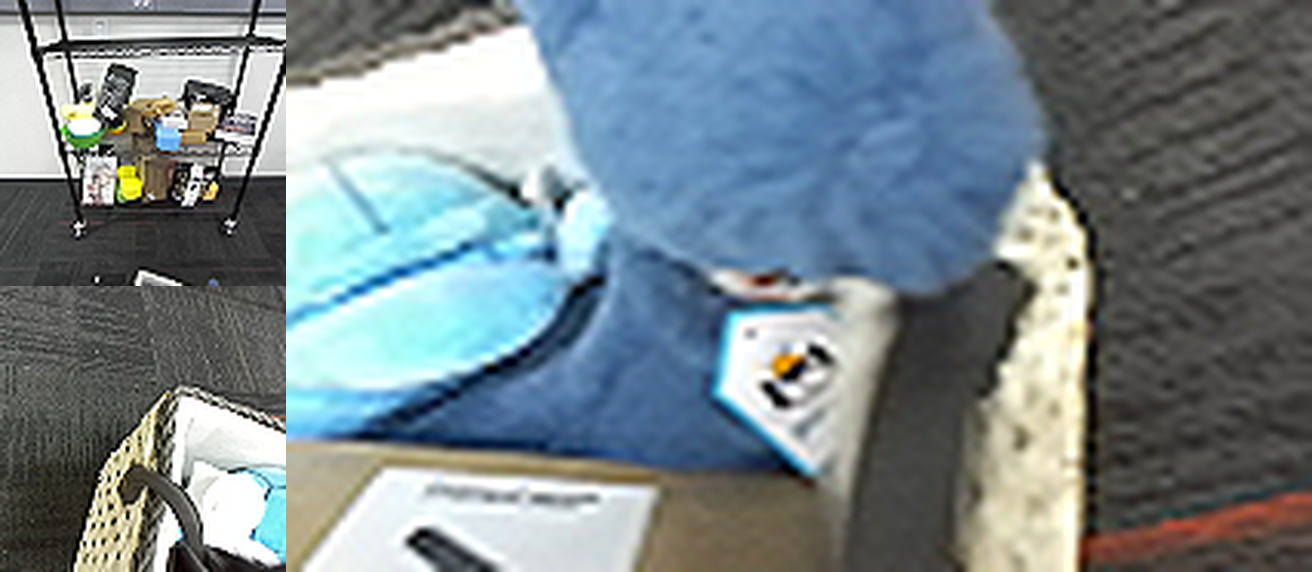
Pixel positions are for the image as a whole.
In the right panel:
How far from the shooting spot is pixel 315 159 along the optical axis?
0.260 meters

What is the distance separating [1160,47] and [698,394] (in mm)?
222

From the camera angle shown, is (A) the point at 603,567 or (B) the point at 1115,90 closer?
(A) the point at 603,567

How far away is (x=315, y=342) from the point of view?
19.2 centimetres

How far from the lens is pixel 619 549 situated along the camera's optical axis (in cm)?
17.3

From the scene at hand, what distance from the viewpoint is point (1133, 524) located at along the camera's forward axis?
0.851 ft

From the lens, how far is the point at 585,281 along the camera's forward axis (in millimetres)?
246

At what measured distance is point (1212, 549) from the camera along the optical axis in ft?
0.816

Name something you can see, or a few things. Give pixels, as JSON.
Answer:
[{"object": "blue plush toy", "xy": [750, 99]}]

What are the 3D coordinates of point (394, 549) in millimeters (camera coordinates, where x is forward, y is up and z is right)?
(172, -65, -98)

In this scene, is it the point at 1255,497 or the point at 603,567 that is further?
the point at 1255,497

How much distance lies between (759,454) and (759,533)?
24 mm

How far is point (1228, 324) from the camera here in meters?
0.265

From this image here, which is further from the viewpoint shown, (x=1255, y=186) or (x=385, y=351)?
(x=1255, y=186)

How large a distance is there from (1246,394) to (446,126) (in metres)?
0.266

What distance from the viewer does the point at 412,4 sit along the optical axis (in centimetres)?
52.6

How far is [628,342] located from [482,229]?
7.4 centimetres

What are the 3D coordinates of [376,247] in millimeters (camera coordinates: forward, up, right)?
(215, 12, -127)
